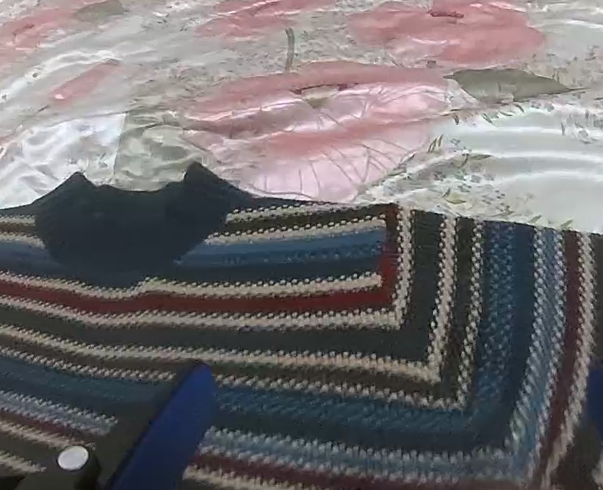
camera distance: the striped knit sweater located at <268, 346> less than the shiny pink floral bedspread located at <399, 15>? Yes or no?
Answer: Yes
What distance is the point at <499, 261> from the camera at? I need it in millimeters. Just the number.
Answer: 249
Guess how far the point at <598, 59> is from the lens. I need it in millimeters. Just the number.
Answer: 355
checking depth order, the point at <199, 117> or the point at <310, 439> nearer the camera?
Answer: point at <310, 439>
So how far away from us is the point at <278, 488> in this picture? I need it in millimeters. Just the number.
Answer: 201
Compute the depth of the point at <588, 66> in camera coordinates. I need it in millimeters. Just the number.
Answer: 349
